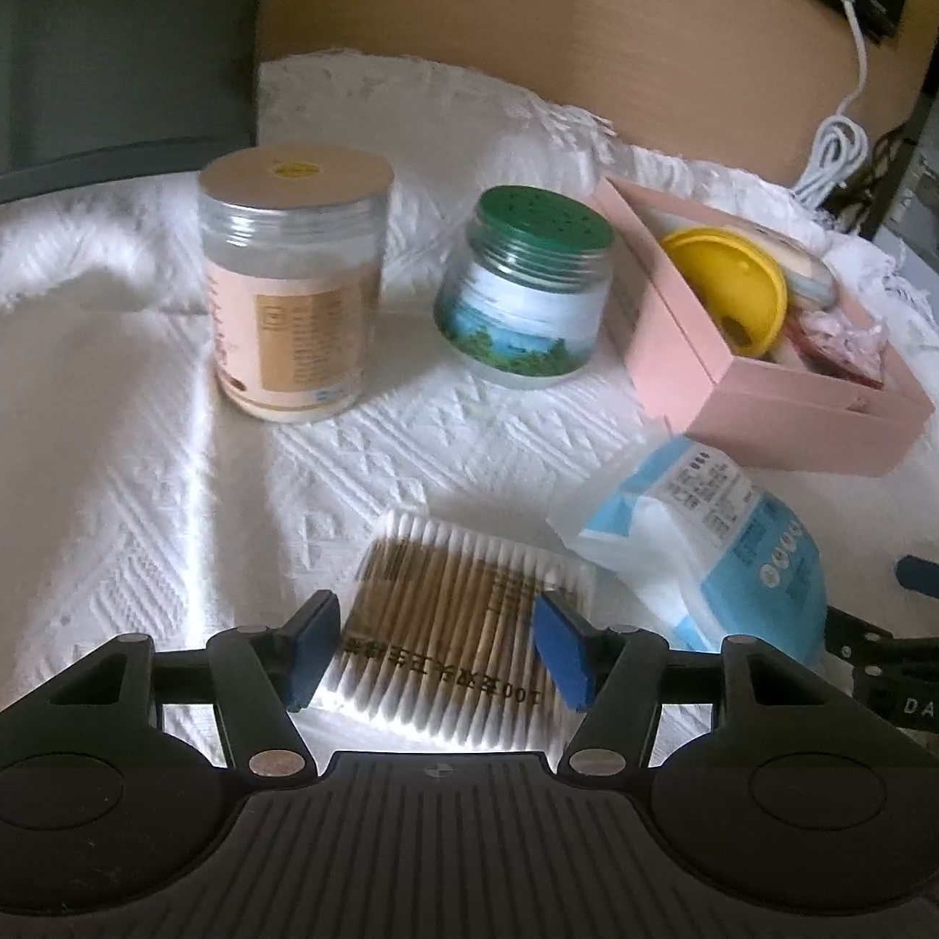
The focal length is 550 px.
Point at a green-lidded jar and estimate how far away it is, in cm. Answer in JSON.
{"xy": [529, 277], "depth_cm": 21.8}
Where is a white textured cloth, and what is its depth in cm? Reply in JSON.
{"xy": [57, 481], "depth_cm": 18.8}
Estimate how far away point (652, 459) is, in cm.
19.3
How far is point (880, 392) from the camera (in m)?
0.219
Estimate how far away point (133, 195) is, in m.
0.258
